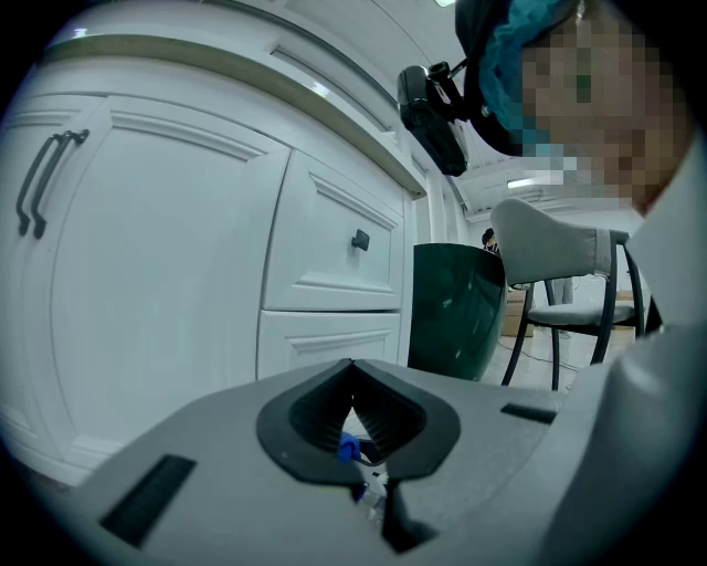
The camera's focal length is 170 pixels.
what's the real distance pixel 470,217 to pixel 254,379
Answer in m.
4.543 m
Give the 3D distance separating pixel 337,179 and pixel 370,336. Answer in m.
0.287 m
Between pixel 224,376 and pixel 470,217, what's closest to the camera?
pixel 224,376
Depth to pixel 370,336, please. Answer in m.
0.305 m
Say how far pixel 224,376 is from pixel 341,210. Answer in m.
0.286 m
